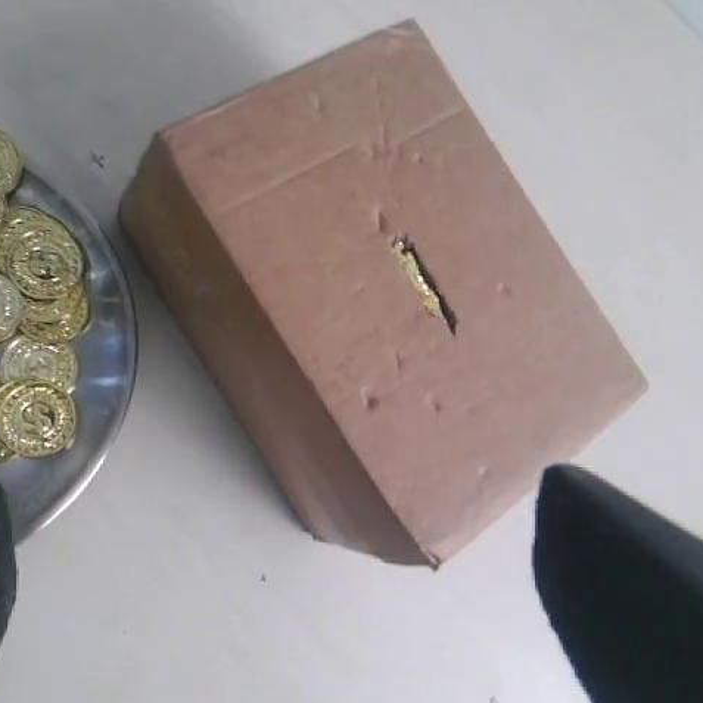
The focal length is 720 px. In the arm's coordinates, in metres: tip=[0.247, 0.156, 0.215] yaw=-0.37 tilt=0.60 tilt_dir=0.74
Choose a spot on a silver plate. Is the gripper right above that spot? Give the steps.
Silver plate: pixel (43, 487)
Spot straight below the gripper: (107, 476)
Offset right in the picture ≈ -0.028 m
Offset up in the picture ≈ -0.005 m
Picture right, in the arm's axes = (cos(yaw), sin(yaw)) = (cos(-0.37), sin(-0.37)) = (0.932, -0.362)
Picture up, in the arm's axes = (-sin(yaw), cos(yaw)) = (0.362, 0.932)
Move = offset right × picture right + offset up × picture up = -0.028 × (0.932, -0.362) + (-0.005) × (0.362, 0.932) = (-0.028, 0.005) m
New position = tip + move = (0.247, 0.156) + (-0.028, 0.005) = (0.219, 0.161) m
Length of the move = √((-0.028)² + 0.005²) = 0.028 m
Lined up (within 0.02 m)? 0.028 ≥ 0.02, so no
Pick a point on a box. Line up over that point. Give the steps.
Box: pixel (392, 323)
Spot straight below the gripper: (107, 476)
Offset right in the picture ≈ 0.095 m
Offset up in the picture ≈ 0.063 m
Picture right, in the arm's axes = (cos(yaw), sin(yaw)) = (cos(-0.37), sin(-0.37)) = (0.932, -0.362)
Picture up, in the arm's axes = (-sin(yaw), cos(yaw)) = (0.362, 0.932)
Move = offset right × picture right + offset up × picture up = 0.095 × (0.932, -0.362) + 0.063 × (0.362, 0.932) = (0.111, 0.024) m
New position = tip + move = (0.247, 0.156) + (0.111, 0.024) = (0.358, 0.180) m
Length of the move = √(0.111² + 0.024²) = 0.114 m
Lined up already (within 0.02 m)? 0.114 ≥ 0.02, so no
